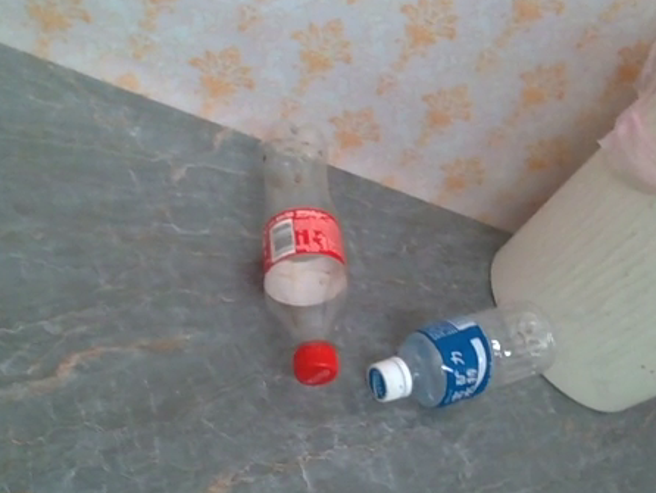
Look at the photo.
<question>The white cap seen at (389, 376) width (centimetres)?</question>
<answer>The white cap seen at (389, 376): about 3.2 cm.</answer>
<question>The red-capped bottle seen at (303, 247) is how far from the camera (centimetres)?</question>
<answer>It's about 41.0 cm away.</answer>
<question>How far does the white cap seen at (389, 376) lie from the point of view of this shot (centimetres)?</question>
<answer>I'd say 42.4 cm.</answer>
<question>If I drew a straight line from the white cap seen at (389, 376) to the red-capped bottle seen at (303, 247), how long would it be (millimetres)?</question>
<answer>Around 112 mm, point to point.</answer>
